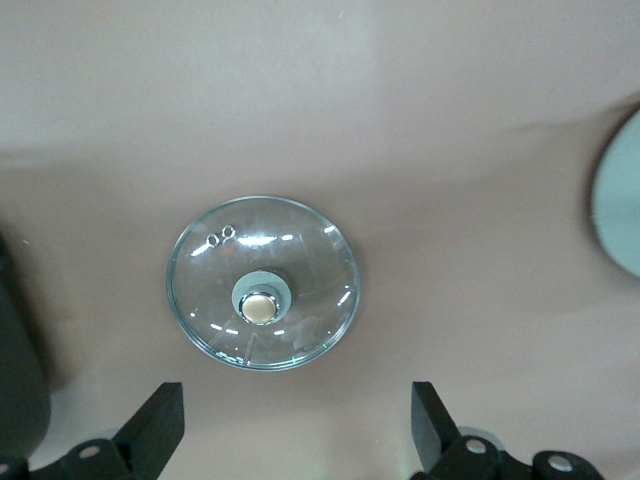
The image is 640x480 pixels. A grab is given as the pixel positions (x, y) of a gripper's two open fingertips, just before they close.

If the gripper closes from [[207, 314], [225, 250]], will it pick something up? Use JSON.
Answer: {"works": false, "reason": "misses"}

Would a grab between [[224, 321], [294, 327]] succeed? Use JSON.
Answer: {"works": false, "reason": "slips"}

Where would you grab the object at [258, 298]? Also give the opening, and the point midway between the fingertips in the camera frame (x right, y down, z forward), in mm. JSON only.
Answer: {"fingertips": [[226, 294], [297, 301]], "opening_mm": 85, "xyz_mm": [-72, 64, 462]}

